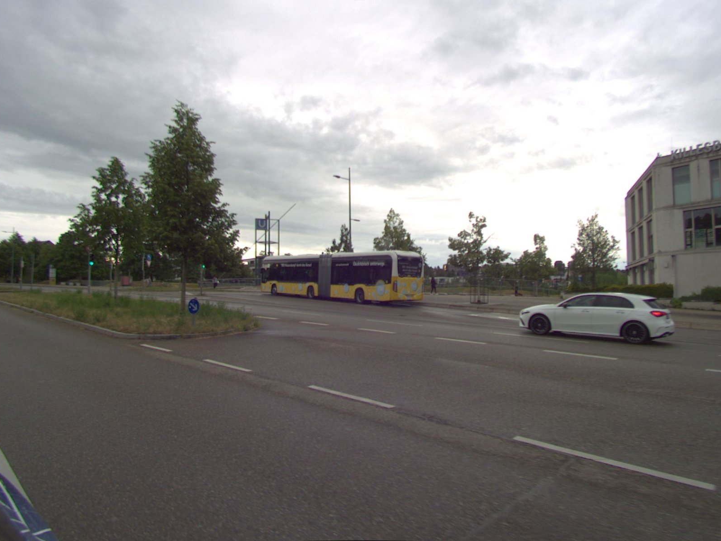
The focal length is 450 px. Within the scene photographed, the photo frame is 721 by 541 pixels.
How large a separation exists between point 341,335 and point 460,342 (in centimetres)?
336

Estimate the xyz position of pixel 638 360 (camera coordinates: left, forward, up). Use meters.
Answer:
(-5.65, 9.14, -1.79)

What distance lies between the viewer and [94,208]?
63.8 feet

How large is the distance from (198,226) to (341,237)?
38159 mm

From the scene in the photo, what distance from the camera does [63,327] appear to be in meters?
14.5

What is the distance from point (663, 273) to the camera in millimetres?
40539

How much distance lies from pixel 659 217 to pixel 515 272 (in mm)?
20189

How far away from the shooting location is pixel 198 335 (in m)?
11.8

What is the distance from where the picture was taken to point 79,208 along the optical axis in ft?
67.3

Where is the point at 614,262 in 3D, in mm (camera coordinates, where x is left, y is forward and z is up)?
(-17627, 31149, 531)

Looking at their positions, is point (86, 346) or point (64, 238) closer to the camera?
point (86, 346)

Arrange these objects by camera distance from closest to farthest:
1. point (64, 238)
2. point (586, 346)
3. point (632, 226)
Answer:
point (586, 346), point (632, 226), point (64, 238)

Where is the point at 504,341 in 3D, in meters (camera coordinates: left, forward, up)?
(-3.90, 12.15, -1.87)

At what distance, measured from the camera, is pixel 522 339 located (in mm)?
13021

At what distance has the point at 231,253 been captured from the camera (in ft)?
51.8

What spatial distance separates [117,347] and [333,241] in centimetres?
4492

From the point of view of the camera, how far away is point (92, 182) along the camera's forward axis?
20.1m

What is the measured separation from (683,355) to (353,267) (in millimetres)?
21177

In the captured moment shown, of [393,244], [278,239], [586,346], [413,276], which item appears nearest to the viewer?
[586,346]

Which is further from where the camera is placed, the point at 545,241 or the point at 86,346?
the point at 545,241

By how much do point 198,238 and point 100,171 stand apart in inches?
358

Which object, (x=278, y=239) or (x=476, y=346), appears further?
(x=278, y=239)

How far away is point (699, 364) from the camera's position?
886cm
